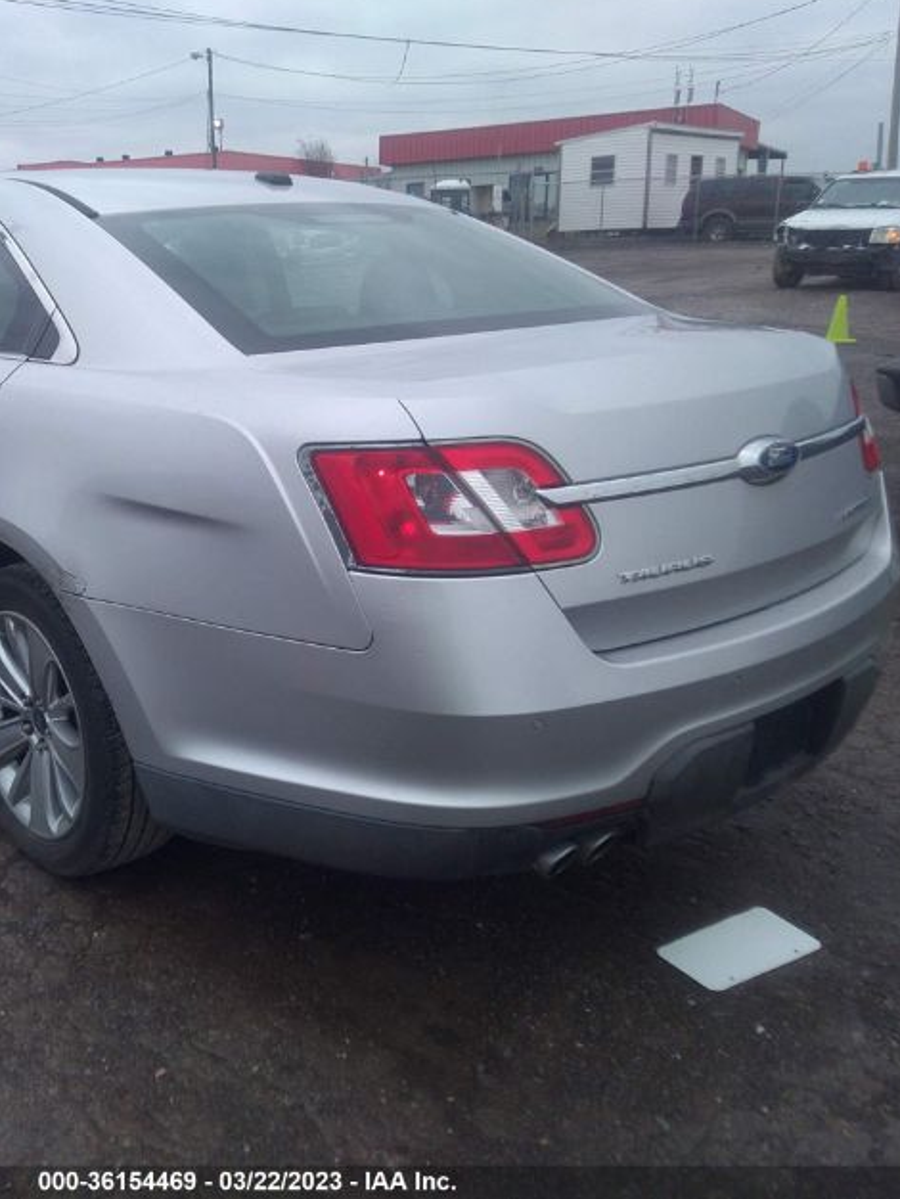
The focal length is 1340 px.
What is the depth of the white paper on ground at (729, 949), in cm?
290.4
